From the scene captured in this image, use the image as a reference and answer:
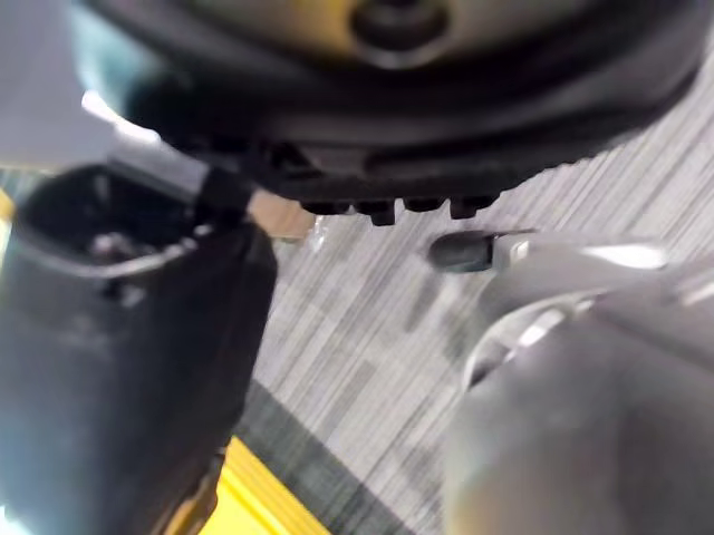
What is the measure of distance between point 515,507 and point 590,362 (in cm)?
7.0

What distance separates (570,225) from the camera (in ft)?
1.842

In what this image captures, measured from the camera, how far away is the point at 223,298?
2.11 inches

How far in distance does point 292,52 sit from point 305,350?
0.697m

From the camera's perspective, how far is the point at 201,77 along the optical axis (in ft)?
0.137

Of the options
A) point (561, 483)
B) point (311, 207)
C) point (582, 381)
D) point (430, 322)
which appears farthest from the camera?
point (430, 322)

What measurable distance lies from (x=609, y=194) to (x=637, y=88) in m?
0.615

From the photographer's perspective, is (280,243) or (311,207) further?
(280,243)

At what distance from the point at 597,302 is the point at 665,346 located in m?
0.054

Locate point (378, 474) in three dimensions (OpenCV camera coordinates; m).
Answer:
(0.028, 0.394, 0.673)

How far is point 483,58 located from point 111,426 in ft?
0.216

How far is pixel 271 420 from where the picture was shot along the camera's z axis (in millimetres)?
737

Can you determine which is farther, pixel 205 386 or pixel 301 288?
pixel 301 288

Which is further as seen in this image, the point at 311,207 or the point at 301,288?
the point at 301,288

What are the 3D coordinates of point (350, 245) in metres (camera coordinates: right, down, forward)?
(-0.026, -0.056, 0.660)

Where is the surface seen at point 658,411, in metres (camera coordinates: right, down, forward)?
(0.097, 0.045, 0.112)

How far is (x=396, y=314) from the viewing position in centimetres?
64.2

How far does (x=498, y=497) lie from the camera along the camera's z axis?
0.131 metres

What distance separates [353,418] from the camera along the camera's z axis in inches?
26.82

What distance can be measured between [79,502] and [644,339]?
0.621 ft

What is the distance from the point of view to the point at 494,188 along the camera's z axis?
73mm

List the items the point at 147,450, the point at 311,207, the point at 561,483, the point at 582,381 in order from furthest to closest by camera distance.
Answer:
the point at 582,381 → the point at 561,483 → the point at 311,207 → the point at 147,450

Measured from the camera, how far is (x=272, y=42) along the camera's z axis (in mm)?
40
